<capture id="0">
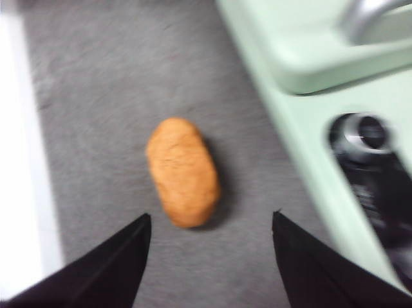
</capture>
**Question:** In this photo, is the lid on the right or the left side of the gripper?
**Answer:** right

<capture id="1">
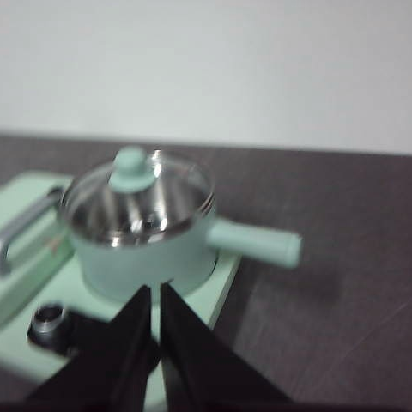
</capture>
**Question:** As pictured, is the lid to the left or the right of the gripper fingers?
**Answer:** left

